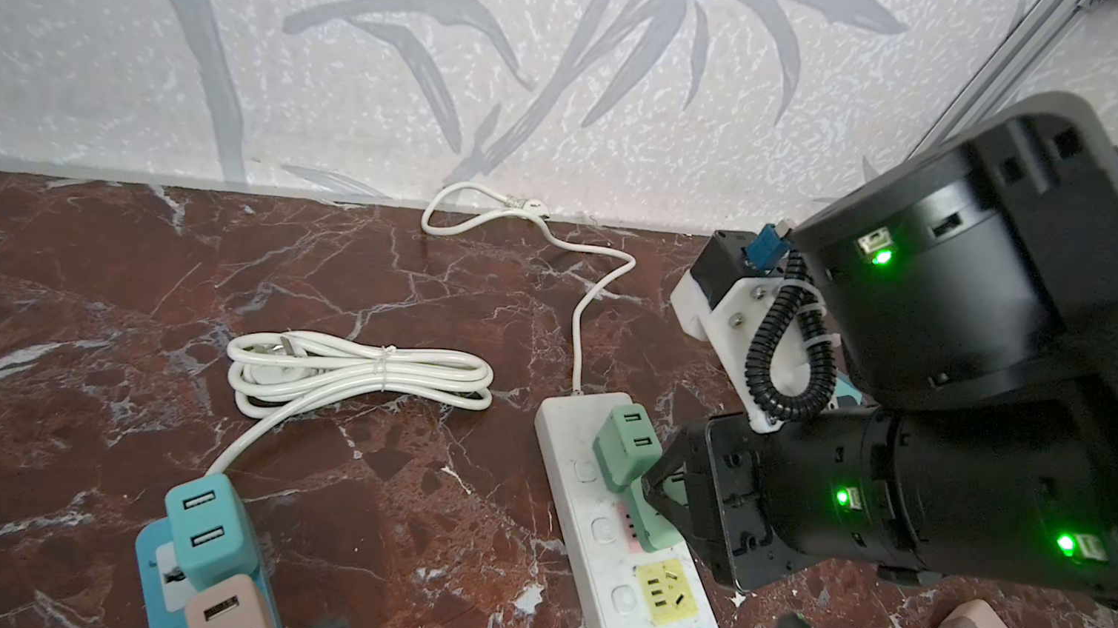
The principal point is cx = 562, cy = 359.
Query: Using the camera axes x right, y down, z forward, what are the x, y, z coordinates of the plug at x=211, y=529 in m?
Result: (-0.162, 0.072, 0.230)
